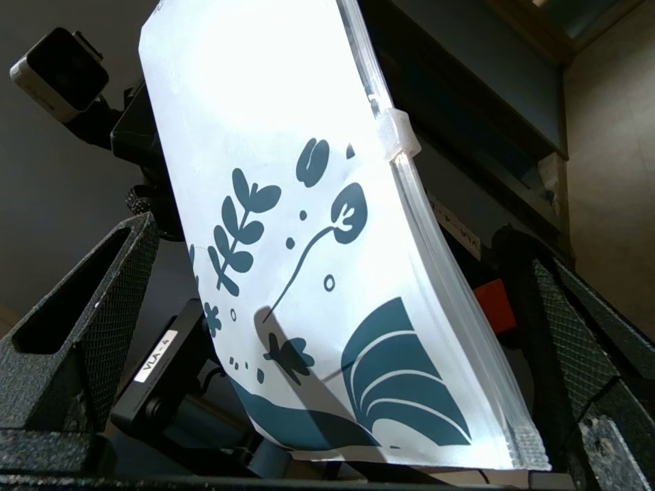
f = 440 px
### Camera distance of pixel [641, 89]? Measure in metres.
1.85

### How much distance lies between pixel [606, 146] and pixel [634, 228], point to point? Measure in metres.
0.49

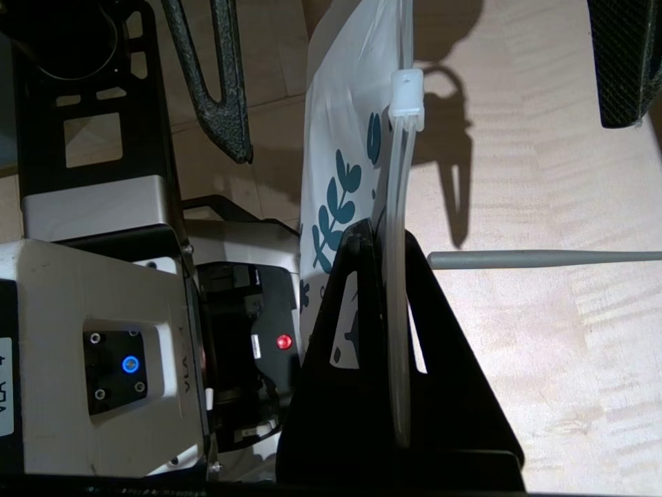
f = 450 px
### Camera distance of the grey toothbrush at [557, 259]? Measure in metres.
0.27

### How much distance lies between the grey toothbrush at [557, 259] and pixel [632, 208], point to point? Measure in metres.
0.06

